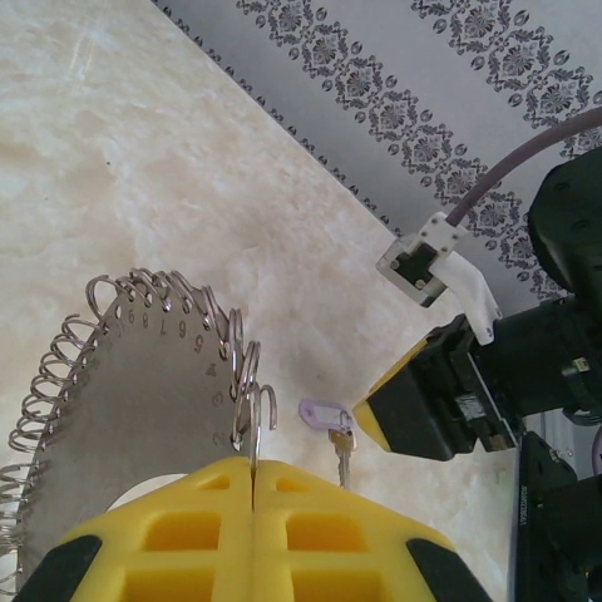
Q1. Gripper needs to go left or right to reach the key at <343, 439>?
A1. right

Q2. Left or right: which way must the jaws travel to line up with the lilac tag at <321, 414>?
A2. right

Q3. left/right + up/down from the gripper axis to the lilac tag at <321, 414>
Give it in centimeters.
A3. 5.0 centimeters right / 15.9 centimeters down

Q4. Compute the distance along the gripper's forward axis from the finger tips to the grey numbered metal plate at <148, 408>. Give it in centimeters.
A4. roughly 4.6 centimeters

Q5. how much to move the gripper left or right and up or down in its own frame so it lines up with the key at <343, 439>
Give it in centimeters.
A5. 6.5 centimeters right / 17.4 centimeters down

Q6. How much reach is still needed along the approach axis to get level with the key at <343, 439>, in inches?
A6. roughly 8.3 inches

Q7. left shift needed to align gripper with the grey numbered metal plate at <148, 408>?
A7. yes

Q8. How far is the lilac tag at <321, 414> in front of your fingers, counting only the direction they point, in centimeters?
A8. roughly 22.2 centimeters

